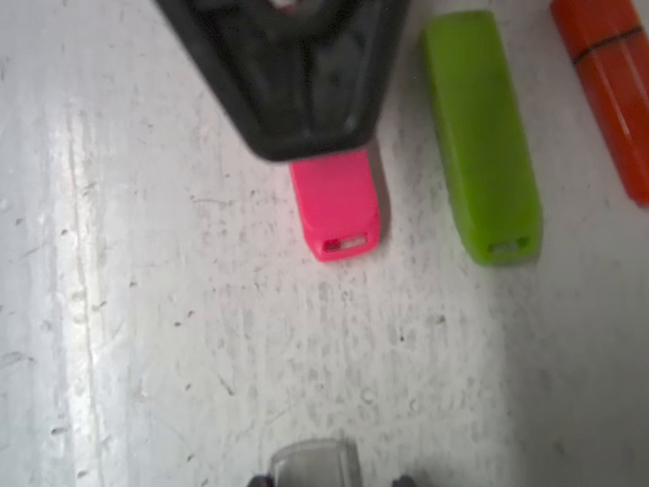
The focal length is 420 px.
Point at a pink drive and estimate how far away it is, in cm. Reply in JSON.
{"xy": [334, 179], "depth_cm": 9.6}
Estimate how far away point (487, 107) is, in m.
0.10
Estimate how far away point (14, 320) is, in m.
0.10
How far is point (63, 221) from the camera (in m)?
0.10
